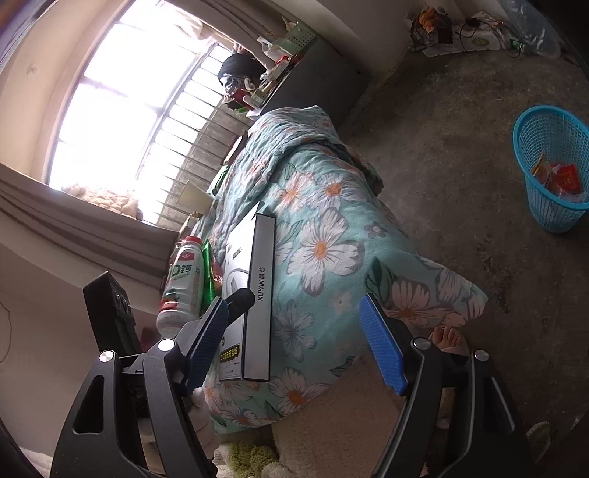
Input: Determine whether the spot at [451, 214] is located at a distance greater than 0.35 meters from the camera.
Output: yes
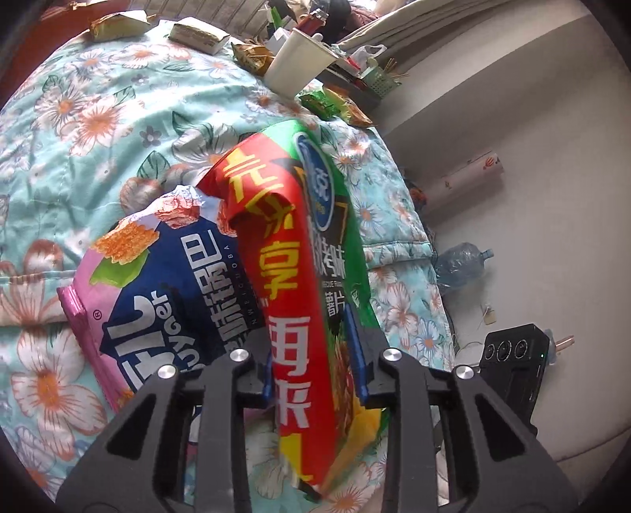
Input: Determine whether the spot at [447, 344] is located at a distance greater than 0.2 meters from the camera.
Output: yes
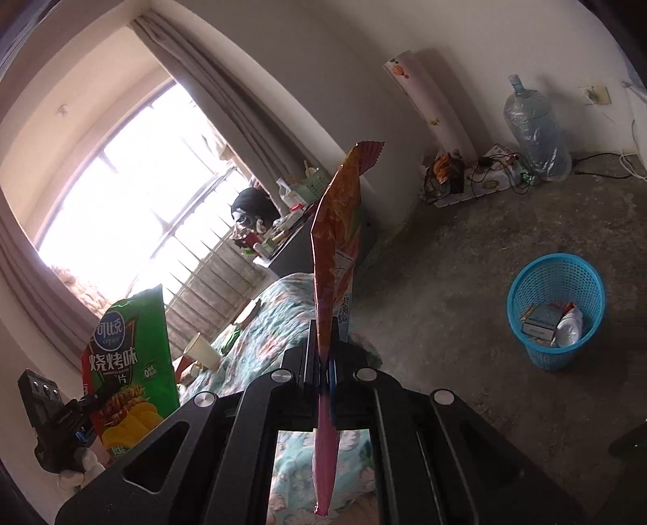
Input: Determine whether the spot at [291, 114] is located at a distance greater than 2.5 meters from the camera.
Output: no
